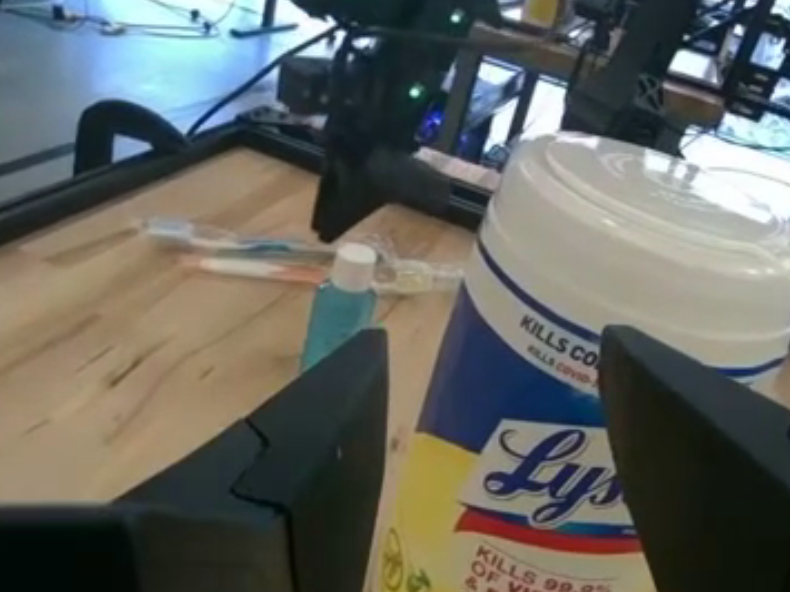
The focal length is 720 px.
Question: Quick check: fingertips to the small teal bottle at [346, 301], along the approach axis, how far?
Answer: about 271 mm

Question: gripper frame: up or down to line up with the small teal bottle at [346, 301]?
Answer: down

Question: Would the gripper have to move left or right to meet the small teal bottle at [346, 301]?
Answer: left

